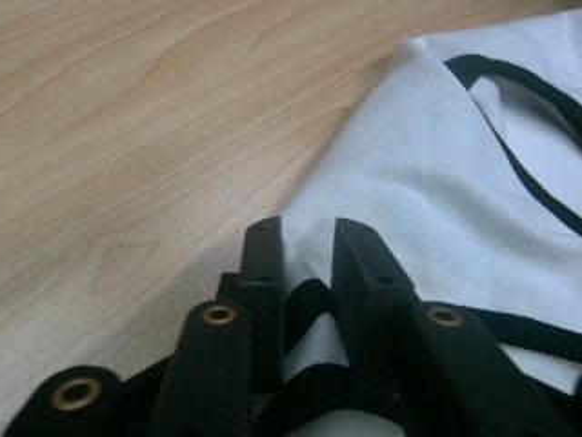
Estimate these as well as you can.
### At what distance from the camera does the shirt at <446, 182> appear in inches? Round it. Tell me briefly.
4 inches, roughly.

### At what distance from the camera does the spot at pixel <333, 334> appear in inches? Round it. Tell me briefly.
The camera is 3 inches from the spot at pixel <333, 334>.

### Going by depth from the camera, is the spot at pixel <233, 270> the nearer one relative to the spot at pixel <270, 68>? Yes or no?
Yes

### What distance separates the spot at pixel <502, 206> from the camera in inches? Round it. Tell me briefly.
Approximately 4 inches.

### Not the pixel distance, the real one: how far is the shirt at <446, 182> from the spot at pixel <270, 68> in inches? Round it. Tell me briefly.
4 inches or so.

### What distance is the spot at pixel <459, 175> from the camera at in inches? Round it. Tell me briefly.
Close to 4 inches.

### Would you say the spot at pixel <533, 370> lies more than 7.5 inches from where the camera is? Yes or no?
No

